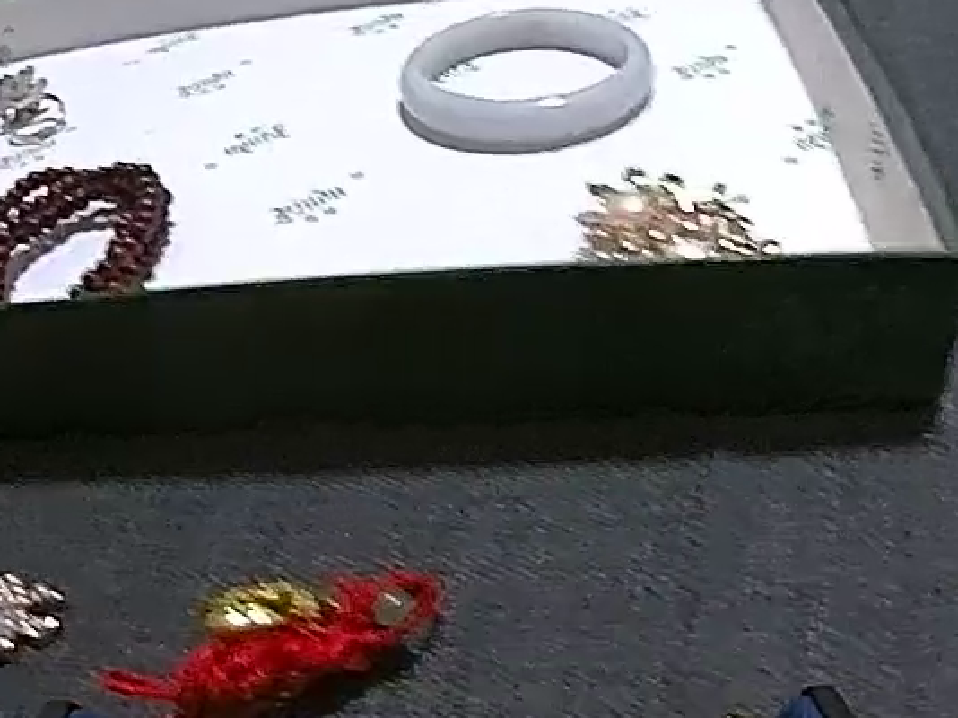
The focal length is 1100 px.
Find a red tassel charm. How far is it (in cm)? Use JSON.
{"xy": [282, 638], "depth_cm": 15.9}
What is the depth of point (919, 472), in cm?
17.9
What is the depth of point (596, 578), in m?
0.173
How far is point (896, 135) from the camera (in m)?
0.206
